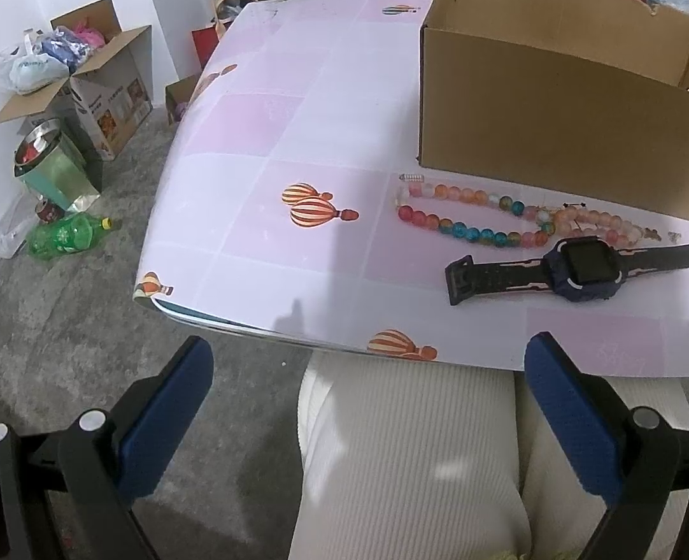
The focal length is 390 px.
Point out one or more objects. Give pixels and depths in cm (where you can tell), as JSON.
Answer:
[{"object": "colourful bead bracelet", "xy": [470, 215]}, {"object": "bin", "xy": [49, 171], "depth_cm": 84.1}, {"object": "green bottle", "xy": [69, 234], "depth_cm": 85.2}, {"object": "pale pink bead bracelet", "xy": [600, 222]}, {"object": "open cardboard box", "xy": [591, 107], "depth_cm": 18.5}, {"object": "dark smartwatch", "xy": [584, 267], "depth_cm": 20.6}]

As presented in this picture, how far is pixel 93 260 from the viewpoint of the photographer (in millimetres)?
893

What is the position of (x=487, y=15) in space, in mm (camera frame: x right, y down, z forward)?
(150, -278, 326)

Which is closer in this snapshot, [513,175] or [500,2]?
[513,175]

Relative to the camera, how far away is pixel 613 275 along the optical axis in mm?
199

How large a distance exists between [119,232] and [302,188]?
876mm

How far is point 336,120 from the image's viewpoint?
32.4 cm

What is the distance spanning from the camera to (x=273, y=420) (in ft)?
2.206

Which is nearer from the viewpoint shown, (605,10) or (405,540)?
(405,540)

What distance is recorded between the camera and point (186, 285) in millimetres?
250

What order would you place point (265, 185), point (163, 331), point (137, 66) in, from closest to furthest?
point (265, 185)
point (163, 331)
point (137, 66)

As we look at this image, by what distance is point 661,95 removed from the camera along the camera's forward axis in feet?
0.505

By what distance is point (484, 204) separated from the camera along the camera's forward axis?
0.255 m

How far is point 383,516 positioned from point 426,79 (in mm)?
254

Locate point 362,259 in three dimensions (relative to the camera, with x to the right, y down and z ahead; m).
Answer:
(0.011, -0.013, 0.245)

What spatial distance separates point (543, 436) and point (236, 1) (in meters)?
1.457

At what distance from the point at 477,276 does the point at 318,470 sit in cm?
15.0

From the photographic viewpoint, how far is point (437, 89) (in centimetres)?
21.9
